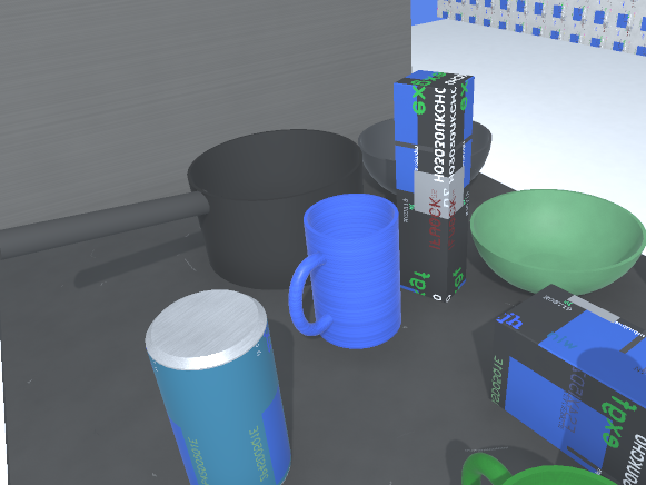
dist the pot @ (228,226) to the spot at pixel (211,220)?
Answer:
2.1 cm.
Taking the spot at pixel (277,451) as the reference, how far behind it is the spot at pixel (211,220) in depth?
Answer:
18.6 cm.
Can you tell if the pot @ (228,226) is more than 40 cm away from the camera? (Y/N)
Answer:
Y.
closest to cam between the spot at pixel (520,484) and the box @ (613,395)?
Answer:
The spot at pixel (520,484).
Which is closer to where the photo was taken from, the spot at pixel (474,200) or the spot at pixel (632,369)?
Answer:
The spot at pixel (632,369).
